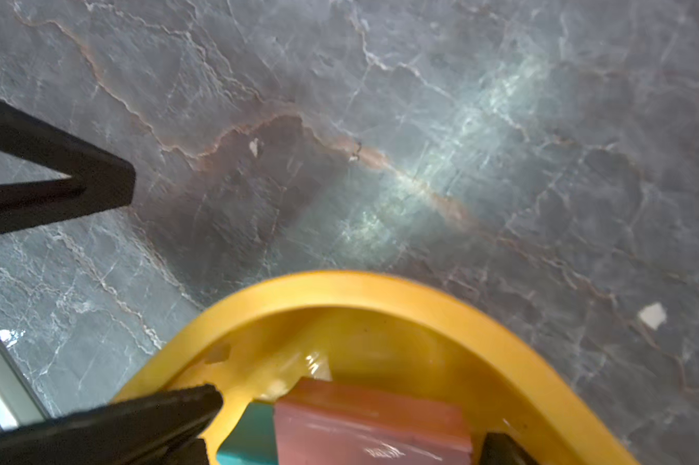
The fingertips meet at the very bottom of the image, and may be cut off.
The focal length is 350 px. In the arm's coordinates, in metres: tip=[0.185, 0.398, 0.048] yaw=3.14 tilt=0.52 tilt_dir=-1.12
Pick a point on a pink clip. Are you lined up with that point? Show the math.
Pink clip: at (372, 455)
Spot straight below the gripper: (341, 459)
Gap right in the image ≈ 0.009 m
Gap up in the image ≈ 0.002 m
Image right, in the arm's axes = (cos(yaw), sin(yaw)) = (cos(3.14), sin(3.14)) = (-1.000, 0.002)
Image up, in the arm's axes = (-sin(yaw), cos(yaw)) = (-0.002, -1.000)
Move = gap right × image right + gap up × image up = 0.009 × (-1.000, 0.002) + 0.002 × (-0.002, -1.000) = (-0.009, -0.002) m
New position = tip + move = (0.185, 0.398) + (-0.009, -0.002) = (0.176, 0.396) m
Distance to move = √((-0.009)² + (-0.002)²) = 0.009 m
Lined up (within 0.02 m)? 0.009 < 0.02, so yes
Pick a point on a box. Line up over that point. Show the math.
Box: at (349, 284)
Spot straight below the gripper: (341, 459)
Gap right in the image ≈ 0.009 m
Gap up in the image ≈ 0.046 m
Image right, in the arm's axes = (cos(yaw), sin(yaw)) = (cos(3.14), sin(3.14)) = (-1.000, 0.002)
Image up, in the arm's axes = (-sin(yaw), cos(yaw)) = (-0.002, -1.000)
Move = gap right × image right + gap up × image up = 0.009 × (-1.000, 0.002) + 0.046 × (-0.002, -1.000) = (-0.009, -0.046) m
New position = tip + move = (0.185, 0.398) + (-0.009, -0.046) = (0.176, 0.352) m
Distance to move = √((-0.009)² + (-0.046)²) = 0.047 m
Lined up before moving (within 0.02 m)? 0.047 ≥ 0.02, so no
